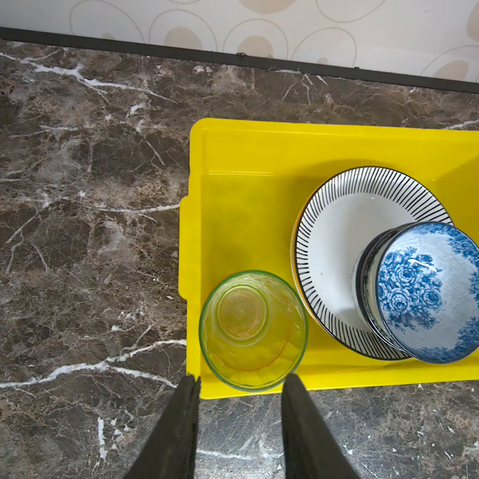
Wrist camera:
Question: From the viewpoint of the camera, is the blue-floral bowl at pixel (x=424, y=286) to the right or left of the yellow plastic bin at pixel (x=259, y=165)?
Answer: right

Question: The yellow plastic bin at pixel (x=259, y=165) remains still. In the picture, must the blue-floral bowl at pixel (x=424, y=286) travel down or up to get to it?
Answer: up

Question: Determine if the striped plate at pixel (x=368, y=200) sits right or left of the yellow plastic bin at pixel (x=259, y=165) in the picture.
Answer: right

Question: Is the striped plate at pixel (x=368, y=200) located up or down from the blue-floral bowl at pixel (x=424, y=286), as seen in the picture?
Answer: up

